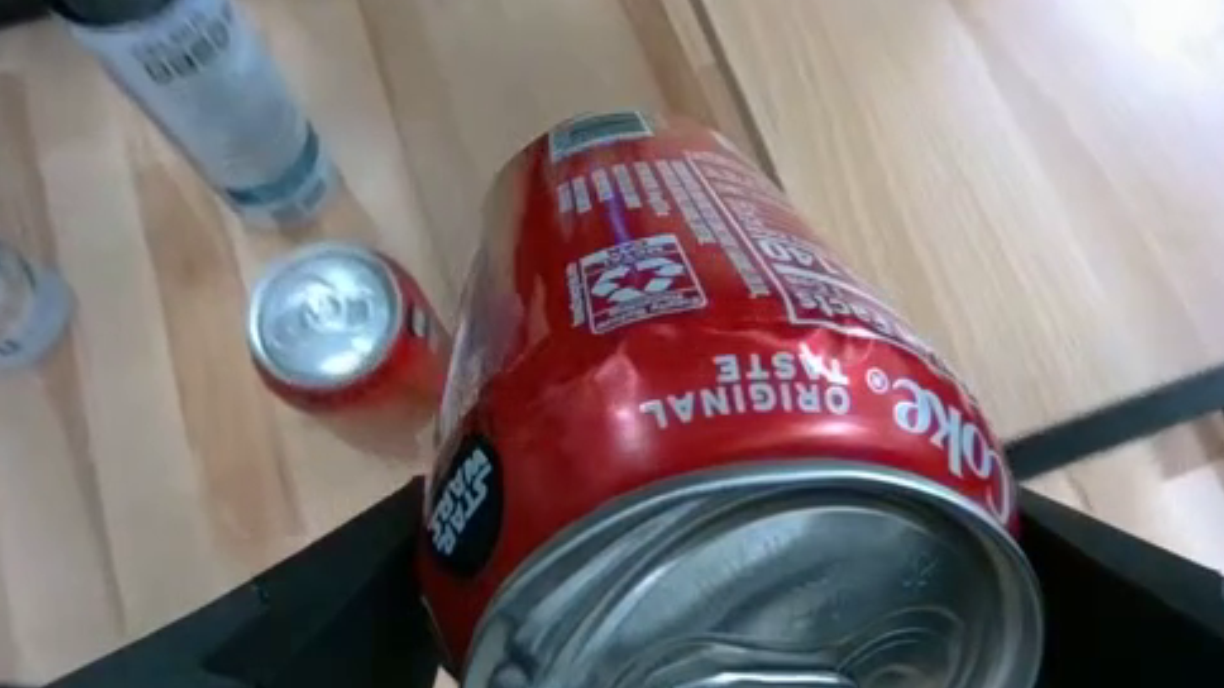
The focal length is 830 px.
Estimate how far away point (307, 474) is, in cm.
39.1
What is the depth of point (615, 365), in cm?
7.2
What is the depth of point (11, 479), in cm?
38.5
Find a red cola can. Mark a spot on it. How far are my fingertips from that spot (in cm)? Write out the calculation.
Where the fingertips would meet: at (730, 519), depth ≈ 10.9 cm
Red cola can: at (342, 330), depth ≈ 28.5 cm
Forward = object depth - fingertip depth = 28.5 - 10.9 = 17.6 cm
Right of the fingertips ≈ -11.7 cm
Down from the fingertips ≈ -3.5 cm
Total distance = √(forward² + right² + down²) = √(17.6² + (-11.7)² + (-3.5)²) = 21.4 cm
